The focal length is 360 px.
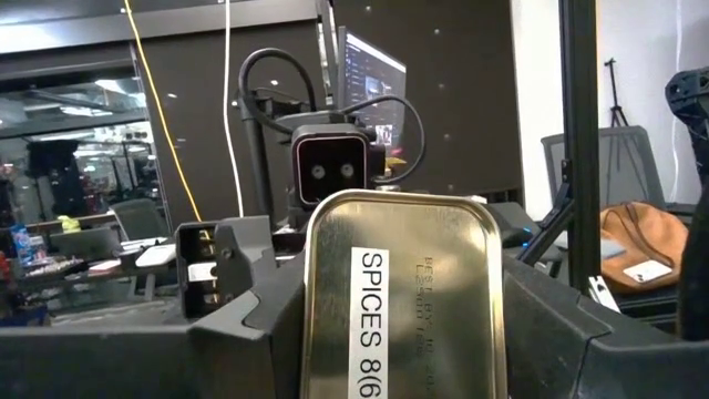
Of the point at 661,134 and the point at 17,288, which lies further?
the point at 661,134

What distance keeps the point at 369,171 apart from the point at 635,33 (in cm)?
363.2

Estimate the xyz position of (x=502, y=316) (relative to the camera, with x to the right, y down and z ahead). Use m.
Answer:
(0.035, 0.027, 0.086)

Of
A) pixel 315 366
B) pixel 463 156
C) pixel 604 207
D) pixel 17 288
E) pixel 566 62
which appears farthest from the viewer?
pixel 463 156

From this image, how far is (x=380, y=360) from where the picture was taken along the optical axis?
0.269 feet

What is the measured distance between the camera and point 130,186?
3.17 meters

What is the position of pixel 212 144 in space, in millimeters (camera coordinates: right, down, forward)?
(-1145, -462, 2808)

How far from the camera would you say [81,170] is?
313.1 cm

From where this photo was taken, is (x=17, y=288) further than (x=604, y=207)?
Yes

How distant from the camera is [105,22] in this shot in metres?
2.75

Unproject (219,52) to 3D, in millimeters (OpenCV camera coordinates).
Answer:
(-1045, -1141, 2698)

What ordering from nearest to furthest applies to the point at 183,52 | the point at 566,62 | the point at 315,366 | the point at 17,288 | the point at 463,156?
the point at 315,366 < the point at 566,62 < the point at 17,288 < the point at 183,52 < the point at 463,156

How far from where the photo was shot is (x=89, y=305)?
3109 millimetres

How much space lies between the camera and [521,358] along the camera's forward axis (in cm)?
8.7

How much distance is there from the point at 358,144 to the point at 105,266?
2060mm

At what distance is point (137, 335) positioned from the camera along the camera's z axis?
0.04 meters

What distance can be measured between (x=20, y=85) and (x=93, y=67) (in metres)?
0.74

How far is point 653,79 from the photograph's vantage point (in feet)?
9.33

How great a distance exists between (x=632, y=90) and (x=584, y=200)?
3.14m

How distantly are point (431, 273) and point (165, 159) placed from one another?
3.22 m

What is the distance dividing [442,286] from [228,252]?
140 mm

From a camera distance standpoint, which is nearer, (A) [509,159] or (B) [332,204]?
(B) [332,204]

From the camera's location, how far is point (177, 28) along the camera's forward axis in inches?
106.83
